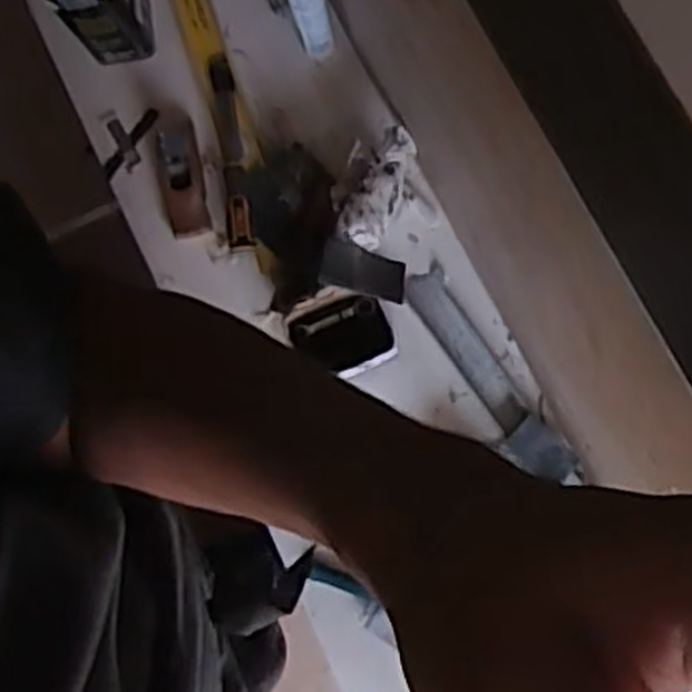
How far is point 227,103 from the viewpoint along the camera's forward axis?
1.232 metres

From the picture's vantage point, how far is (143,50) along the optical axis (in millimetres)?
1224

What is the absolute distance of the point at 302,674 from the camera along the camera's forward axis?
6.077 feet

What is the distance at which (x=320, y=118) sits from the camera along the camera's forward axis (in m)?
1.181

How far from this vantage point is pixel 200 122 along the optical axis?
1242 mm

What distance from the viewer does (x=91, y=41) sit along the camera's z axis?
1.176m

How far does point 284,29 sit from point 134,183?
31.4cm

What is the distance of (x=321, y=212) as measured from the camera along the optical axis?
1.175 m

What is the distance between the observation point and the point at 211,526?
124.5 cm

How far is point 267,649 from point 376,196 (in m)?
0.528

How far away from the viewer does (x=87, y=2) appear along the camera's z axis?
3.551 feet

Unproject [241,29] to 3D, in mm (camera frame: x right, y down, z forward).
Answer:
(-156, -477, 1284)

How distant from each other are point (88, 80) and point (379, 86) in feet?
1.344

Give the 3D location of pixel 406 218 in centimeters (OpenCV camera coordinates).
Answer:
(8.4, -18.0, 119.5)

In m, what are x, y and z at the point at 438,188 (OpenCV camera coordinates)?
(0.112, -0.192, 1.030)

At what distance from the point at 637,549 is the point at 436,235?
3.438 ft

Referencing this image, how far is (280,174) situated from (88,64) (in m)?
0.302
